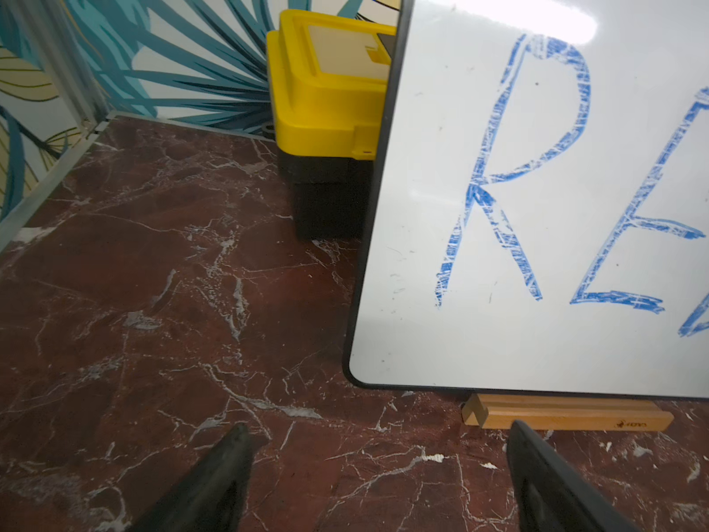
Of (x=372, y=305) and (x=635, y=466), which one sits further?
(x=635, y=466)

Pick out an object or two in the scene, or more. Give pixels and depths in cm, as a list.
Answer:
- glossy white board (598, 206): 18.1 cm

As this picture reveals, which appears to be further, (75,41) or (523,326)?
(75,41)

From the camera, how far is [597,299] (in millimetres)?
214

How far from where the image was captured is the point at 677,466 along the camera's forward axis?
11.42 inches

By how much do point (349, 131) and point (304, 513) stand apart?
28.7cm

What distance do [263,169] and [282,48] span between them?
0.590ft

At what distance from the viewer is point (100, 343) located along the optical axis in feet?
0.923

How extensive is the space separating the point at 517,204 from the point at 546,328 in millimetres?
108

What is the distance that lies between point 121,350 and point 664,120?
43.0 cm

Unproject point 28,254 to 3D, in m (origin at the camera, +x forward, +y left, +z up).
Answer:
(0.318, 0.316, 0.011)

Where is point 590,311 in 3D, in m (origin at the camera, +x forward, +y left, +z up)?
(0.219, -0.185, -0.034)

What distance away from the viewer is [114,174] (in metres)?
0.391

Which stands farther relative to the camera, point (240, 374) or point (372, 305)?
point (240, 374)

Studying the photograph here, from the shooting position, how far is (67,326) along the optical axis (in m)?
0.285

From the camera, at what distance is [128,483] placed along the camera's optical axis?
0.232 metres

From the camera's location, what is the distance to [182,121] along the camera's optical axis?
49.5 cm

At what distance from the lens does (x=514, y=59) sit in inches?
5.65
